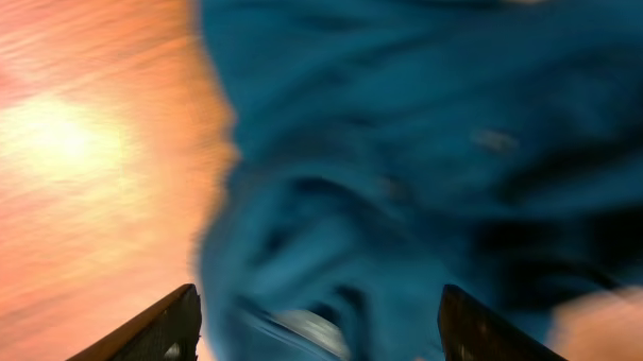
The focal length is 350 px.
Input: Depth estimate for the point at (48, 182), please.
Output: 181 mm.
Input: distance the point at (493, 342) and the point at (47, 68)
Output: 214 mm.
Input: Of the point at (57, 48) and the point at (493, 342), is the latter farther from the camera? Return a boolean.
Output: False
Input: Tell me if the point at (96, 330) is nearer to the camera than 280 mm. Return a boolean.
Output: True
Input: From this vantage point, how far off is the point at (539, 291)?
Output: 232 mm.
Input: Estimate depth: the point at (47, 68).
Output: 167 mm.
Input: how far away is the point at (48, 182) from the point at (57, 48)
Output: 69 mm.
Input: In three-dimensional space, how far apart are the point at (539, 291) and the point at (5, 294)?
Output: 328 mm.
